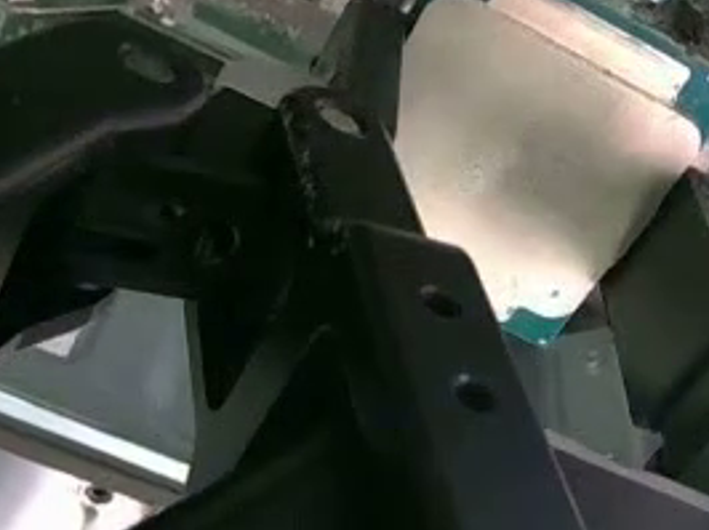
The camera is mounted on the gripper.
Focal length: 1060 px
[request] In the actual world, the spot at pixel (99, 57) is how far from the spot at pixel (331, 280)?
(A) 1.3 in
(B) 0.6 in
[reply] (A) 1.3 in
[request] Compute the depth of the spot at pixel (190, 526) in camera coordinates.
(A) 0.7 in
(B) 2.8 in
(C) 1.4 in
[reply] (B) 2.8 in
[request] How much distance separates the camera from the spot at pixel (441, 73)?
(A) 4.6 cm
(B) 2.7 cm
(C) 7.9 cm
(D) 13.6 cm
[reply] (D) 13.6 cm
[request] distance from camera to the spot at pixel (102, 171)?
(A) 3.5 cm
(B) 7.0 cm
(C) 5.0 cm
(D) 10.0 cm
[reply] (D) 10.0 cm
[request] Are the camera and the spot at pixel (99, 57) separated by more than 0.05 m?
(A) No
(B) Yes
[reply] (B) Yes
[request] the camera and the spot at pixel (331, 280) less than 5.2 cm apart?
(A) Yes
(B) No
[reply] (B) No
